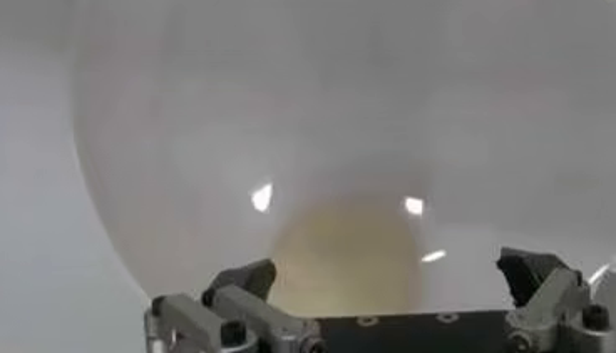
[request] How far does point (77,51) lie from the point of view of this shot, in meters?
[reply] 0.293 meters.
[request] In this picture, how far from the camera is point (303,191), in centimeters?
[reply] 30.2 centimeters.
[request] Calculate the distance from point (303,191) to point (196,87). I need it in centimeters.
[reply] 7.9 centimeters.
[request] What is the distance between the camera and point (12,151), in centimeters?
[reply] 29.9 centimeters.
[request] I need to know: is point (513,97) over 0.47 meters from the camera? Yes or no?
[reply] No.
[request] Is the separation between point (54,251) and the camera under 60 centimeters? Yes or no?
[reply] Yes.
